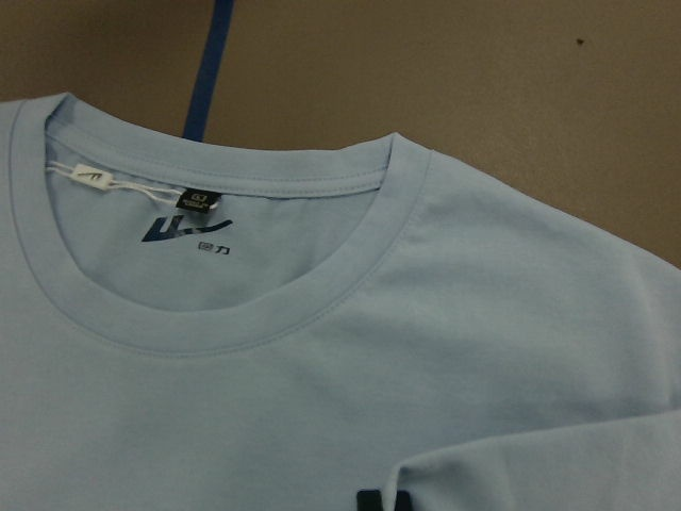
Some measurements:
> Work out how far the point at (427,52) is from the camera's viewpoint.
24.8 centimeters
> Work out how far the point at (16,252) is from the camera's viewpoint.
20.9 centimeters
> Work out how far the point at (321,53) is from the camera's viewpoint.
24.9 centimeters
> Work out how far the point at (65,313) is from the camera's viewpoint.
20.0 centimeters
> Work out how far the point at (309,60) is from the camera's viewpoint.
24.7 centimeters
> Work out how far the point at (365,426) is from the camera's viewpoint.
18.2 centimeters
